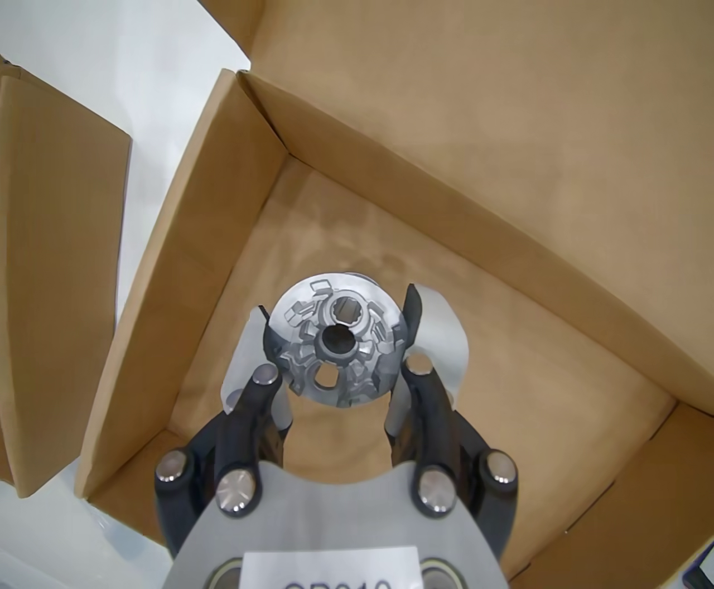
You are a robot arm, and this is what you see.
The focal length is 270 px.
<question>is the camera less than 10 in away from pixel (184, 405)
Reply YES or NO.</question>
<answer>YES</answer>
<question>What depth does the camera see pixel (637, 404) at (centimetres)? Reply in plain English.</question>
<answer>Pixel (637, 404) has a depth from the camera of 17.4 cm.</answer>
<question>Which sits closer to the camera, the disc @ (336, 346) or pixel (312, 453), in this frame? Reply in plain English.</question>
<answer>Of pixel (312, 453) and the disc @ (336, 346), the one nearer the lens is the disc @ (336, 346).</answer>
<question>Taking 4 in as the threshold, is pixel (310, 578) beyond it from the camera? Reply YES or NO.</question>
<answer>NO</answer>
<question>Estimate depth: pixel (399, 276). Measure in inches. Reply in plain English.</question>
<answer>The range from the camera to pixel (399, 276) is 7.1 in.</answer>
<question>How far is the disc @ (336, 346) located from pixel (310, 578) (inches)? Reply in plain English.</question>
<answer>The distance from the disc @ (336, 346) to pixel (310, 578) is 2.8 in.</answer>
